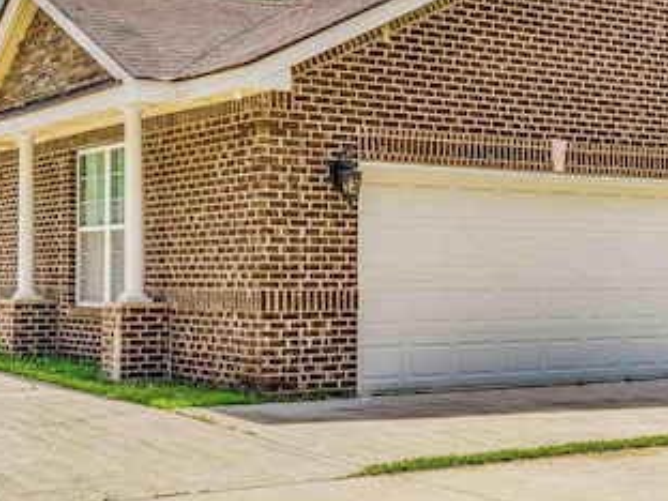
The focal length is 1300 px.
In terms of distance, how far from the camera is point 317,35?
489 inches

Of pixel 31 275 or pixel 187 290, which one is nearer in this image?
pixel 187 290

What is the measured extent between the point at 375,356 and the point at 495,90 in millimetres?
3128

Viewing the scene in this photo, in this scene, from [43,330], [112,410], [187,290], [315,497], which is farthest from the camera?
[43,330]

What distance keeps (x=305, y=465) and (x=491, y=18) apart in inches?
262

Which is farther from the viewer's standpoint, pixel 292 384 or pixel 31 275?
pixel 31 275

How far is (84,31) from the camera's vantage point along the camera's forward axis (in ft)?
47.5

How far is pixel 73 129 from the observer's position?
53.1 feet

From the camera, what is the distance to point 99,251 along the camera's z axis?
53.1 feet

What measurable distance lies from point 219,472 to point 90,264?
8.27 m

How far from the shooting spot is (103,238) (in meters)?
16.0

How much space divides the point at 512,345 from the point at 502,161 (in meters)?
2.03

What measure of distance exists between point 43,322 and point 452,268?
19.9 feet

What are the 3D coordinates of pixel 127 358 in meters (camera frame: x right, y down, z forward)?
(-2.19, 1.15, 13.86)

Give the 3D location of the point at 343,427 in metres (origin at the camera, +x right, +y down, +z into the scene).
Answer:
(0.08, 1.45, 10.63)

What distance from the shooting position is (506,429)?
1049cm

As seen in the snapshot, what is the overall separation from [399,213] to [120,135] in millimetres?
3797

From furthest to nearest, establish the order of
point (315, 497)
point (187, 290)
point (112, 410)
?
1. point (187, 290)
2. point (112, 410)
3. point (315, 497)

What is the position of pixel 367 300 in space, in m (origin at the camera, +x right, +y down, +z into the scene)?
(0.34, 0.51, 13.14)

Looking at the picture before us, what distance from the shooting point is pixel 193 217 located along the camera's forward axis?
13705 millimetres

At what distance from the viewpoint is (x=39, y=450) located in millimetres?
9430

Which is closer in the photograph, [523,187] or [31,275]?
[523,187]

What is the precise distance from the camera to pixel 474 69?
13.7m
